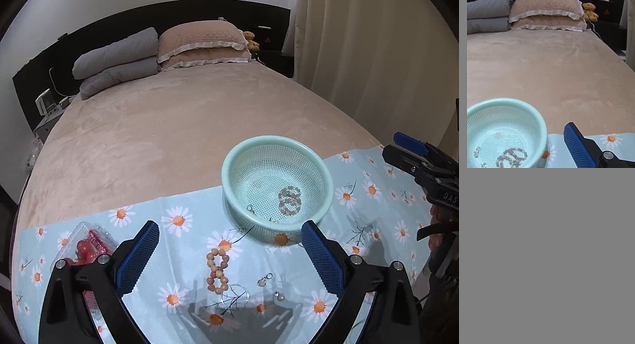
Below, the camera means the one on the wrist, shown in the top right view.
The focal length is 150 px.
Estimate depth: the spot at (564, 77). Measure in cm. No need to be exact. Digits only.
61
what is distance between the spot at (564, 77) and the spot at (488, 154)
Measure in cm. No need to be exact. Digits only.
41
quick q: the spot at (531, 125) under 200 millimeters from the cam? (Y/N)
N.
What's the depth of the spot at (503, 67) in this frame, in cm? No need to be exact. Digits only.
65
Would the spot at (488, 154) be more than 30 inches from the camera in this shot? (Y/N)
N.
